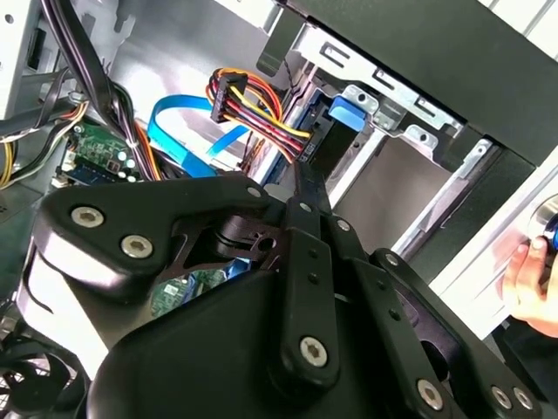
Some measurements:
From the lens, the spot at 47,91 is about 230 millimeters away.
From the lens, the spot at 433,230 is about 167 millimeters away.
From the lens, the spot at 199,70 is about 297 millimeters away.
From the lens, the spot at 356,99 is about 154 millimeters away.
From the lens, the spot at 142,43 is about 288 millimeters away.
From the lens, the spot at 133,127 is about 244 millimeters away.
